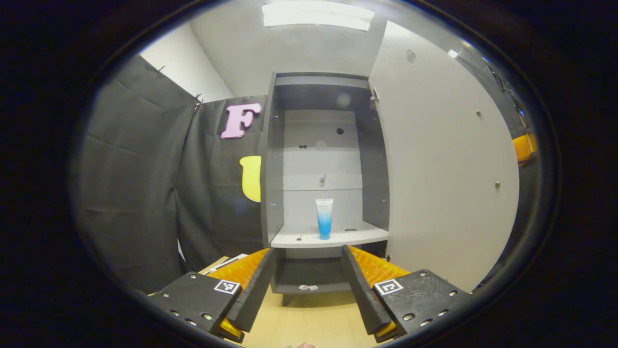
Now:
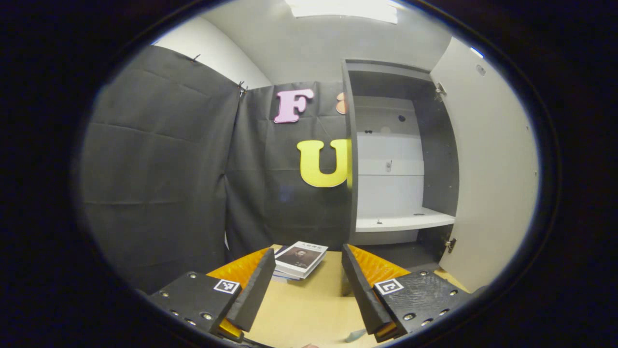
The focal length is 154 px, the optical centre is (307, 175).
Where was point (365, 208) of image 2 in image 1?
[298, 223]
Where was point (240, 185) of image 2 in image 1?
[189, 199]
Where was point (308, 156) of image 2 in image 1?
[249, 172]
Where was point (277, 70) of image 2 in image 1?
[239, 82]
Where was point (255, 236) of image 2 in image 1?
[206, 248]
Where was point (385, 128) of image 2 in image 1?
[320, 142]
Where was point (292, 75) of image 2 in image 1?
[252, 87]
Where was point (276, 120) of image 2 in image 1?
[223, 135]
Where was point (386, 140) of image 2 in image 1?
[320, 154]
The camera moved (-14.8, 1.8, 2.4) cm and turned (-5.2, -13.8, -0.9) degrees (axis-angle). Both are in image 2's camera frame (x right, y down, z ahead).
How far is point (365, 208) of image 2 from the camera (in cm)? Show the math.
Match in image 1: (298, 223)
Lens distortion: too large to triangulate
Depth by eye ≈ 67.2 cm
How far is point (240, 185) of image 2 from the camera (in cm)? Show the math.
Match in image 1: (189, 199)
Lens distortion: too large to triangulate
Depth by eye ≈ 104.5 cm
